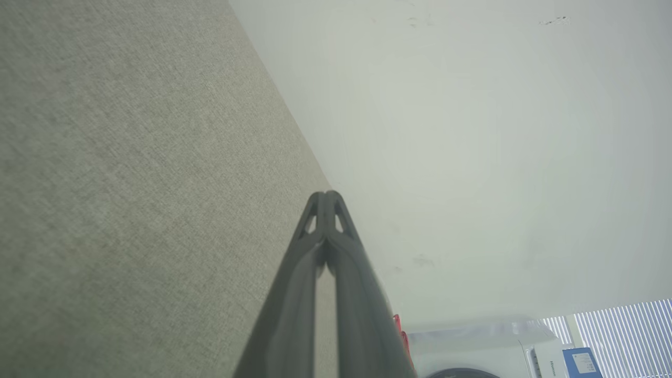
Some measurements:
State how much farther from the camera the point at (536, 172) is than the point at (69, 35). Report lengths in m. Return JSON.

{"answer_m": 0.524}

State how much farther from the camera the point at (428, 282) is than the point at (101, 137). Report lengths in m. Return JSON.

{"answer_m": 0.819}

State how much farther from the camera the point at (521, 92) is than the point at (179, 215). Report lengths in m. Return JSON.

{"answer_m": 0.379}

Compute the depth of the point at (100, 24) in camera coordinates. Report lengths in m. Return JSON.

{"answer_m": 0.156}

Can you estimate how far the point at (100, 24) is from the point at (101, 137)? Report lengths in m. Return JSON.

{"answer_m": 0.080}

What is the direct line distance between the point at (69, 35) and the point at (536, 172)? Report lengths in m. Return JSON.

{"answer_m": 0.865}

